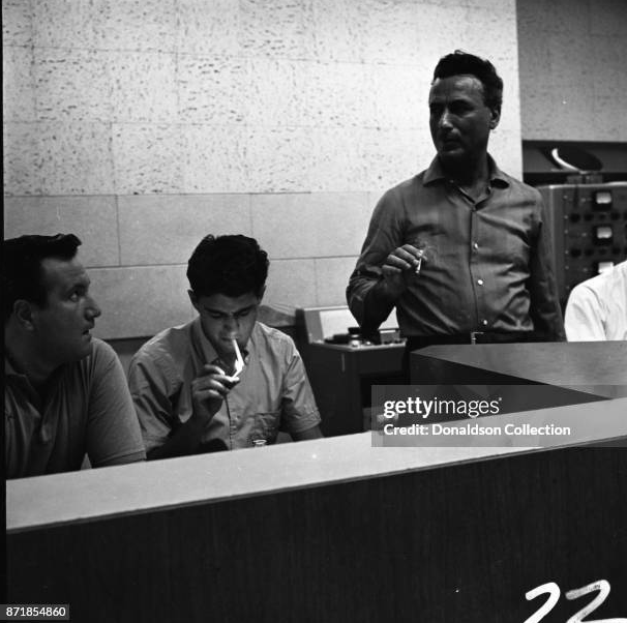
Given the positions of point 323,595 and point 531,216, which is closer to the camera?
point 323,595

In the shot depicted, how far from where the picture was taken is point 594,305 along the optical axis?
2.56 meters

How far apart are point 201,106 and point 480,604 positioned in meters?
3.64

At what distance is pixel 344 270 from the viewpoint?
4379 millimetres

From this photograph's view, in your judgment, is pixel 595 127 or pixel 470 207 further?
pixel 595 127

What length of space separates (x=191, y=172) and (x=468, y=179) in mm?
2029

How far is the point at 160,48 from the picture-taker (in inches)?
155

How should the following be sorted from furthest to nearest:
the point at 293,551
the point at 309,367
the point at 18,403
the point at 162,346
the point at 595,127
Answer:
the point at 595,127
the point at 309,367
the point at 162,346
the point at 18,403
the point at 293,551

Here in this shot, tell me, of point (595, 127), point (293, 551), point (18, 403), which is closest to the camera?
point (293, 551)

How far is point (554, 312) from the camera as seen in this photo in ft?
7.45

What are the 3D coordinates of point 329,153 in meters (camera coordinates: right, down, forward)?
(0.09, -0.85, 4.27)

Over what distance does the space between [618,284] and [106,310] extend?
239cm

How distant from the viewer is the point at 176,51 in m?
3.95

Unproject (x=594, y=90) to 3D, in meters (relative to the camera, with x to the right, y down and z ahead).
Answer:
(2.07, -1.62, 5.79)

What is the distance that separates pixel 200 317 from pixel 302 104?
94.8 inches

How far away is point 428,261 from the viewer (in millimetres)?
2212

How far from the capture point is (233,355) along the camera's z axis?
202cm

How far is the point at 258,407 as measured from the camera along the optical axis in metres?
2.06

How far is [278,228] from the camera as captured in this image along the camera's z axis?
13.8 feet

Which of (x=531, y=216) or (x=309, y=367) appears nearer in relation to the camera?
(x=531, y=216)

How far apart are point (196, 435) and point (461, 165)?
1.09 m

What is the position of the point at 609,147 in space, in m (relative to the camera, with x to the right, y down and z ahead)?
(2.28, -1.26, 6.05)

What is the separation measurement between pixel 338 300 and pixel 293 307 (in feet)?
0.95
